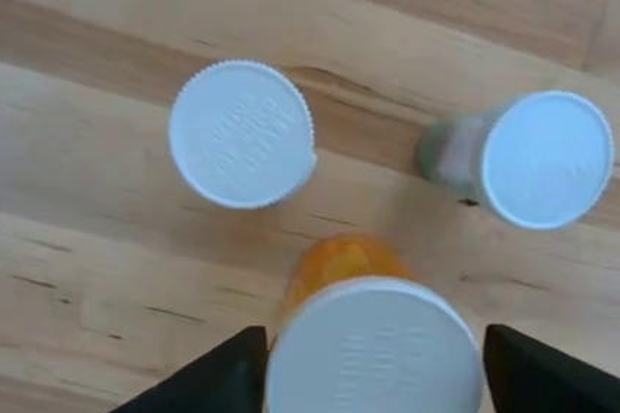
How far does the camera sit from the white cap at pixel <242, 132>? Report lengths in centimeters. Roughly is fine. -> 8 cm.
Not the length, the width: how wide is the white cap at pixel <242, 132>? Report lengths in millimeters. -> 25 mm.
